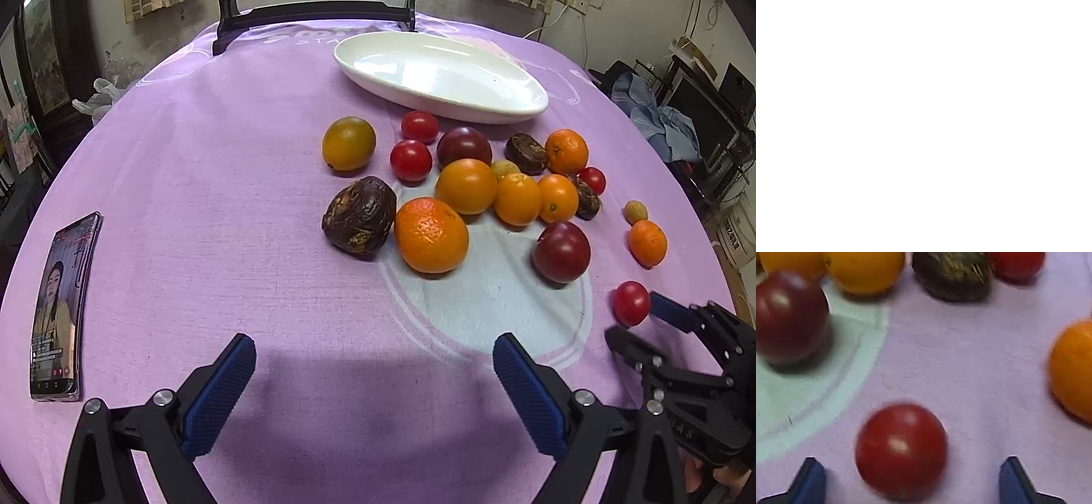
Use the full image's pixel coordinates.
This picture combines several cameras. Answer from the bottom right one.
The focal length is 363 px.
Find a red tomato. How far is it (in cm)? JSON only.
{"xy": [901, 452], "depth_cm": 10.5}
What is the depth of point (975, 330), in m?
0.166
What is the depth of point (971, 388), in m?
0.148
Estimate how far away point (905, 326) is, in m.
0.166
